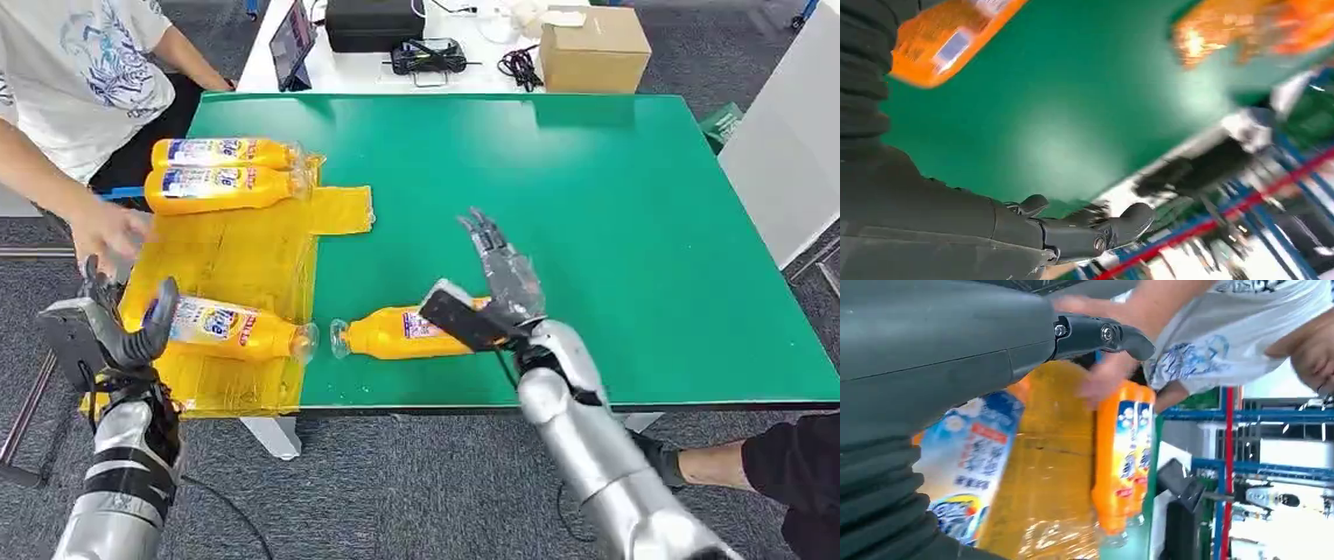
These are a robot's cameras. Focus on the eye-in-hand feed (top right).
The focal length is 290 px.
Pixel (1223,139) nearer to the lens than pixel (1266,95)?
nope
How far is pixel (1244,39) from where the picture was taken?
47.0cm
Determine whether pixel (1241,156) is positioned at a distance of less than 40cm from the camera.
nope
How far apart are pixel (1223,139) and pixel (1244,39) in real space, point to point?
50.8cm
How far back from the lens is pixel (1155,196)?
88.5cm
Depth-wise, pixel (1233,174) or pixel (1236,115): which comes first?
pixel (1236,115)
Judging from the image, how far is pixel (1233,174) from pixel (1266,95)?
28.5cm
